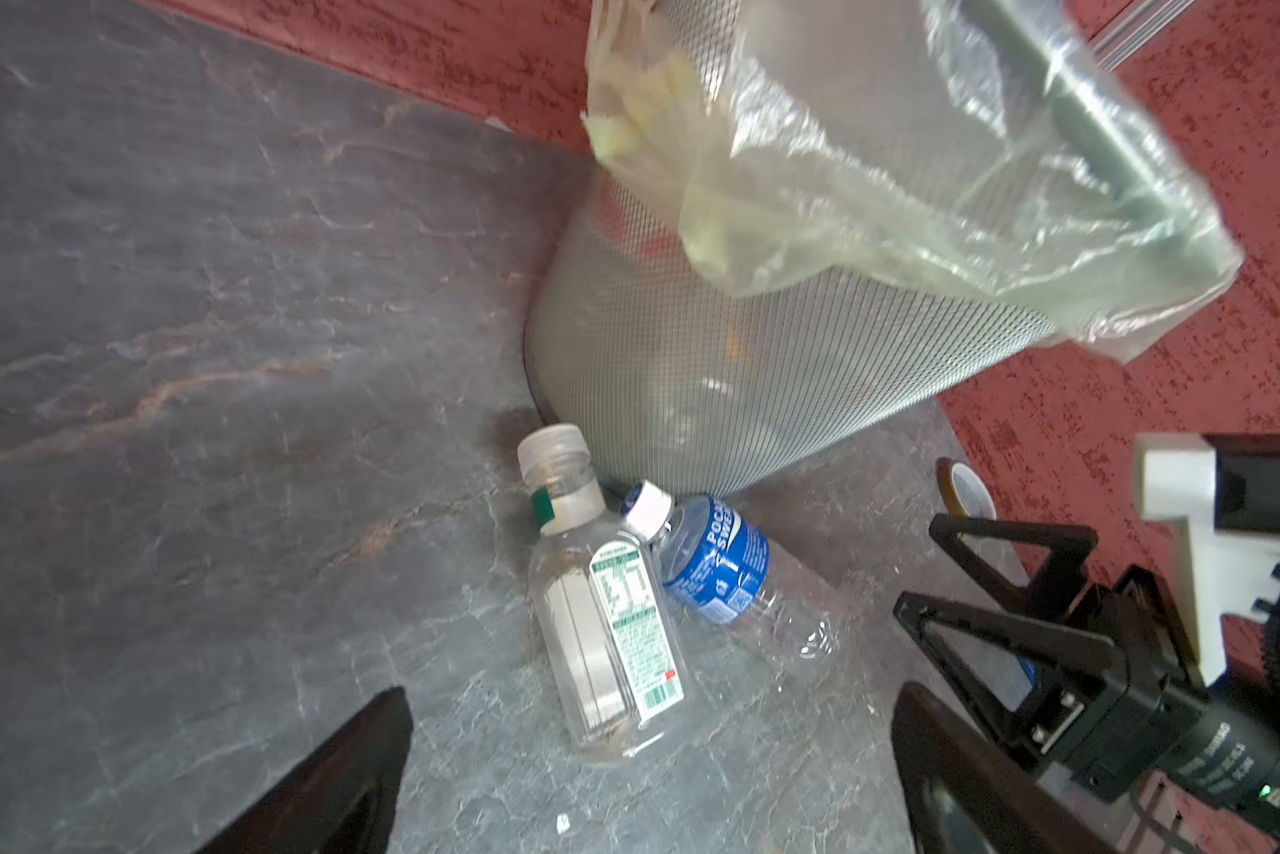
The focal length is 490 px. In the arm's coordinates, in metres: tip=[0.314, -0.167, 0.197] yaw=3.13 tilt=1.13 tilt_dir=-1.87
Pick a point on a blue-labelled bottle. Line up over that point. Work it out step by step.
Blue-labelled bottle: pixel (726, 571)
Spot straight below the gripper: (440, 757)
Offset right in the image ≈ 0.130 m
Offset up in the image ≈ 0.086 m
Image right, in the arm's axes = (cos(yaw), sin(yaw)) = (cos(3.13), sin(3.13)) = (-1.000, 0.012)
Image up, in the arm's axes = (-sin(yaw), cos(yaw)) = (-0.012, -1.000)
Move = offset right × image right + offset up × image up = 0.130 × (-1.000, 0.012) + 0.086 × (-0.012, -1.000) = (-0.131, -0.084) m
New position = tip + move = (0.314, -0.167) + (-0.131, -0.084) = (0.183, -0.251) m
Length of the move = √((-0.131)² + (-0.084)²) = 0.156 m
Lined up before the move (within 0.02 m)? 0.156 ≥ 0.02, so no
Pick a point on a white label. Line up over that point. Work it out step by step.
White label: pixel (615, 568)
Spot straight below the gripper: (440, 757)
Offset right in the image ≈ 0.056 m
Offset up in the image ≈ 0.075 m
Image right, in the arm's axes = (cos(yaw), sin(yaw)) = (cos(3.13), sin(3.13)) = (-1.000, 0.012)
Image up, in the arm's axes = (-sin(yaw), cos(yaw)) = (-0.012, -1.000)
Move = offset right × image right + offset up × image up = 0.056 × (-1.000, 0.012) + 0.075 × (-0.012, -1.000) = (-0.057, -0.074) m
New position = tip + move = (0.314, -0.167) + (-0.057, -0.074) = (0.257, -0.241) m
Length of the move = √((-0.057)² + (-0.074)²) = 0.093 m
Lined up before the move (within 0.02 m)? 0.093 ≥ 0.02, so no
